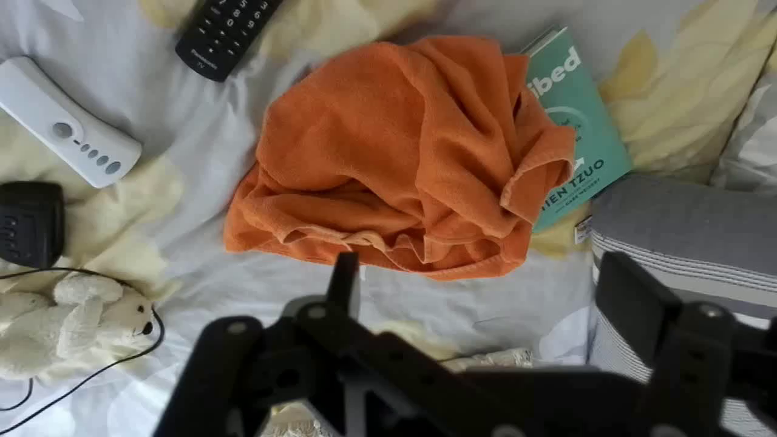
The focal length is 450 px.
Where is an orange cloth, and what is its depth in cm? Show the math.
Location: (376, 139)
Endpoints: (261, 132), (570, 174)
Size in the image = sqrt((570 - 261)**2 + (174 - 132)**2) = 312 px
Real size ~ 31.3 cm
Depth = focal length * real size / size in the image = 450 * 31.3 / 312 = 45.1 cm
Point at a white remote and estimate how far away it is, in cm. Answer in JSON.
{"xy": [68, 123], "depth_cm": 41.6}
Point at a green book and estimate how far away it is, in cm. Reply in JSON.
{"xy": [585, 133], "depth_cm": 54.7}
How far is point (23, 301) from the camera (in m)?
0.520
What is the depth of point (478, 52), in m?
0.419
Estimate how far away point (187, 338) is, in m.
0.636
